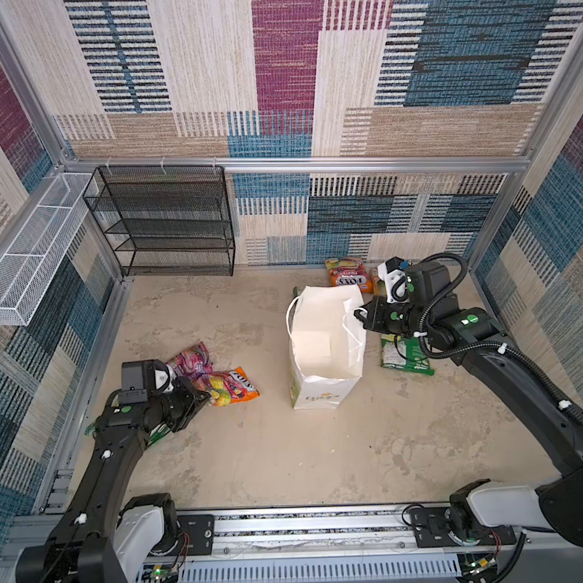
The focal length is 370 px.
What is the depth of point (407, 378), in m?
0.975
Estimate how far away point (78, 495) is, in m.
0.463
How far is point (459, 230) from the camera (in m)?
1.194
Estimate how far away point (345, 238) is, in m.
1.211
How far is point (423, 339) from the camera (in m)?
0.579
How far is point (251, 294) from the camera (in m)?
1.172
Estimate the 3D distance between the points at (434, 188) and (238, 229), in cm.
59.8
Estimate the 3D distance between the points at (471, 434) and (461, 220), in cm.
65.3
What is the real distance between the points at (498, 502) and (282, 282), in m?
0.809
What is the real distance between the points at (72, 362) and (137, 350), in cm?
16.5
